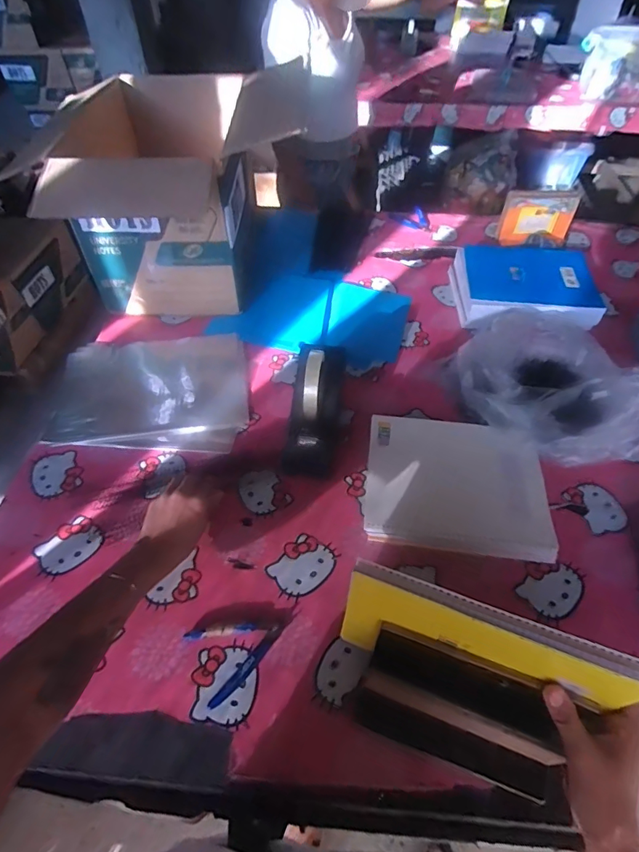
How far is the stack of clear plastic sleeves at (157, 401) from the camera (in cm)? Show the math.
Edge pixels: (50, 402), (248, 402)
True size across the view: about 34.5 cm
Apparent size = 248 - 50 = 198 px
Focal length: about 460 px
Distance = focal length * true size / apparent size = 460 * 34.5 / 198 = 80.2 cm
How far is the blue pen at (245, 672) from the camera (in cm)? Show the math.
Edge pixels: (282, 625), (210, 710)
True size across the view: about 12.7 cm
Apparent size = sqrt((282 - 210)^2 + (710 - 625)^2) = 111 px
Distance = focal length * true size / apparent size = 460 * 12.7 / 111 = 52.6 cm
